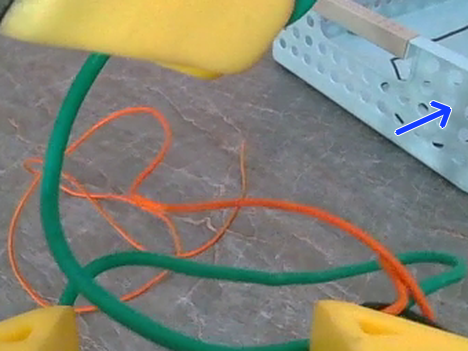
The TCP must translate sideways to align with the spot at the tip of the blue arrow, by 6 in to the right.
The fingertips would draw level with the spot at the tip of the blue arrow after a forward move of 8 in.
